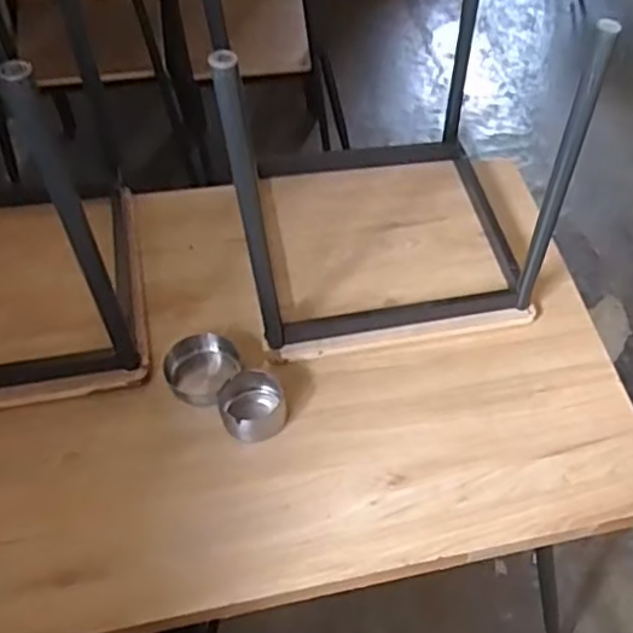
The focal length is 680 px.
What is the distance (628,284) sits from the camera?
201.1 centimetres

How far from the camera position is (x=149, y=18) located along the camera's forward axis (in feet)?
7.423

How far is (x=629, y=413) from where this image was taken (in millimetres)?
860

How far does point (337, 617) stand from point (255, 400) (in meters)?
0.747

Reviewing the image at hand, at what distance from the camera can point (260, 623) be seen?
142.4 cm

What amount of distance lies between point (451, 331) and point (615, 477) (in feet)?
1.024

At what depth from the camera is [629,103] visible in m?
2.579

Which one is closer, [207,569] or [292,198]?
[207,569]

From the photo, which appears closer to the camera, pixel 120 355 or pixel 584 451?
pixel 584 451

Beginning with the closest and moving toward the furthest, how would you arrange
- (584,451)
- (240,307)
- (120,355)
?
(584,451) → (120,355) → (240,307)

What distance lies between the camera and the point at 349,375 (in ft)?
3.128

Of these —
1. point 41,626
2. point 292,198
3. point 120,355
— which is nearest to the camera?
point 41,626

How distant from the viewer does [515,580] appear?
1.452 m

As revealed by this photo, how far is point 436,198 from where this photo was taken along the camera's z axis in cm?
116.2

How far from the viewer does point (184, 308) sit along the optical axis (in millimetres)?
1056

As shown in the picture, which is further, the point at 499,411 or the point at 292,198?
the point at 292,198

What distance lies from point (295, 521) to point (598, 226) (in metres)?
1.827

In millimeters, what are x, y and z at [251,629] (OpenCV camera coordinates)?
(-140, 676, 1418)

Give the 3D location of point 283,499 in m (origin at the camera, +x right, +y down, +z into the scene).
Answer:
(-0.039, 0.226, 0.827)

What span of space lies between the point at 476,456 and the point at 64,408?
0.533 meters

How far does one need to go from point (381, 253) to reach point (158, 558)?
21.91 inches

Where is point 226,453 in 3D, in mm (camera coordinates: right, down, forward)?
(-112, 179, 886)

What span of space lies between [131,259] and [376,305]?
0.378 meters
